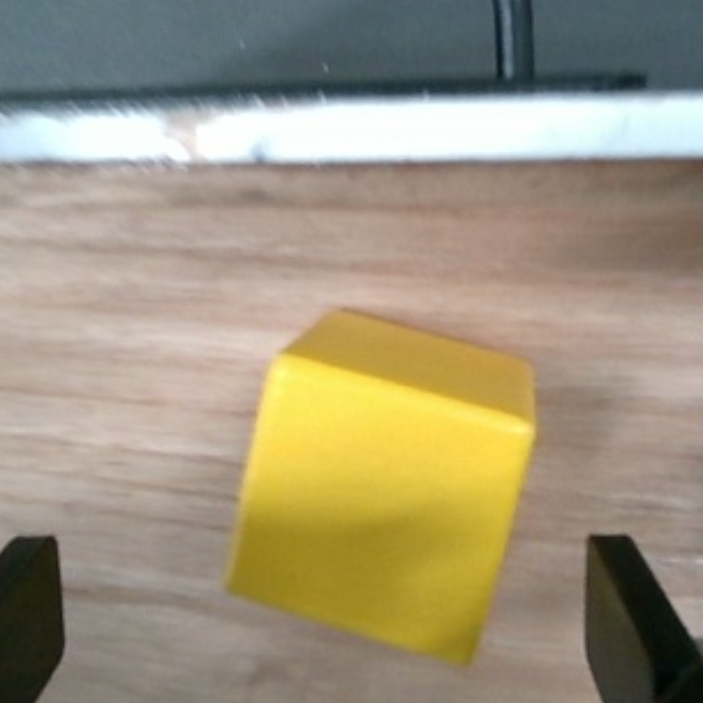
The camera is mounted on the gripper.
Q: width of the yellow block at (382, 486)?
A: around 5.1 centimetres
